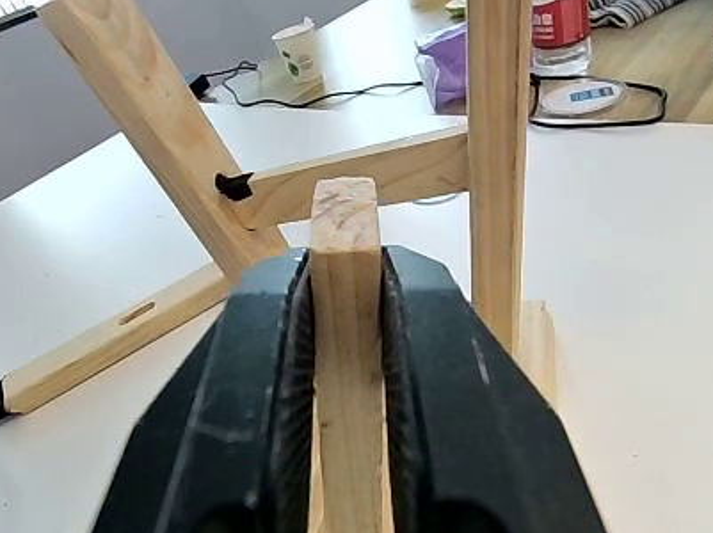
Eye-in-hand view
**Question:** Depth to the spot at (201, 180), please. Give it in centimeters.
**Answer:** Around 23.2 cm.

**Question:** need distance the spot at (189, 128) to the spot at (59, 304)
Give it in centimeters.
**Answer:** Around 38.6 cm.

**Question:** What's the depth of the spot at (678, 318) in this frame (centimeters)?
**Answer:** Around 30.2 cm.

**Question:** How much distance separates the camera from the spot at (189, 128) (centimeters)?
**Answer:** Around 23.3 cm.

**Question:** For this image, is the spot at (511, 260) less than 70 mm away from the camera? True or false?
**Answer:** False.

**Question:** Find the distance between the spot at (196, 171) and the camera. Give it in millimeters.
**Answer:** Around 229 mm.

